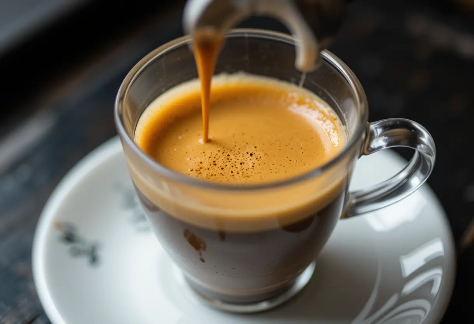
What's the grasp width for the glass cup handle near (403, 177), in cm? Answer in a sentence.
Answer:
The true width of the glass cup handle near (403, 177) is 1.9 centimetres.
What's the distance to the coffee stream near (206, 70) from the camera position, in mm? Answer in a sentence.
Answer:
The coffee stream near (206, 70) is at a depth of 214 millimetres.
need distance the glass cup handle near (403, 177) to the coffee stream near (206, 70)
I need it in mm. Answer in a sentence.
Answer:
The straight-line distance between the glass cup handle near (403, 177) and the coffee stream near (206, 70) is 63 millimetres.
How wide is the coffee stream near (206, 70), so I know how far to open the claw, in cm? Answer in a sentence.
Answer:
A grasp on the coffee stream near (206, 70) requires a jaw opening of about 0.4 centimetres.
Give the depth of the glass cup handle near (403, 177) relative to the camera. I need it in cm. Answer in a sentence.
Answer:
The camera sees the glass cup handle near (403, 177) at a depth of 22.9 centimetres.
